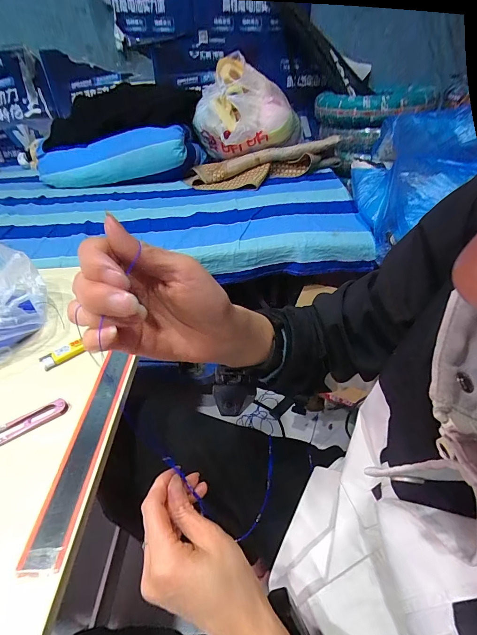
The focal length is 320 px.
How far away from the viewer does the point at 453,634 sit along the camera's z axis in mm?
184

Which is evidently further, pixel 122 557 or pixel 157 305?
pixel 122 557

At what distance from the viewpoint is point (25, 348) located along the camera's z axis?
441mm

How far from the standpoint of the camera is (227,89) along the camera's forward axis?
1.063m

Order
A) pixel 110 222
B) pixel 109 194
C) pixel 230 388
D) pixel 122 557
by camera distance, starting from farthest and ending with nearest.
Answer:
pixel 109 194
pixel 122 557
pixel 230 388
pixel 110 222

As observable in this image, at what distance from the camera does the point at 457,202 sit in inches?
9.49

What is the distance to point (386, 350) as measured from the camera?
1.031 ft

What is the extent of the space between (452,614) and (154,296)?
26.3 cm

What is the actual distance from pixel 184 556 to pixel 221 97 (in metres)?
1.231

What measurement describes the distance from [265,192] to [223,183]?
0.174m

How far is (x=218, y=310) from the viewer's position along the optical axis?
0.725 ft

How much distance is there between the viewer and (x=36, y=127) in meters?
1.380

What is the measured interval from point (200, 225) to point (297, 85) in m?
0.908

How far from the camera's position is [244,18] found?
3.801ft

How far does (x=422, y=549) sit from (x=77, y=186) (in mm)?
1225

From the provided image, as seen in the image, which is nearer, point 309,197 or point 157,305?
point 157,305

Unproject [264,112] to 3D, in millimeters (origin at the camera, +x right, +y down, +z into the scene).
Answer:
(84, -663, 1040)

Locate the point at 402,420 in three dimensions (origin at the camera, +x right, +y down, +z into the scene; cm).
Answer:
(12.8, 8.1, 25.1)

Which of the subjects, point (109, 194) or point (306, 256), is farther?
point (109, 194)

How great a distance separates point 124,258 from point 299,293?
0.629 m

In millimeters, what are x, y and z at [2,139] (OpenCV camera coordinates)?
(-1020, -768, 1388)

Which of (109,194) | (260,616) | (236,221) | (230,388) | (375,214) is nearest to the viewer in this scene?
(260,616)

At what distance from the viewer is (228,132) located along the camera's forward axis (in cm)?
105.1
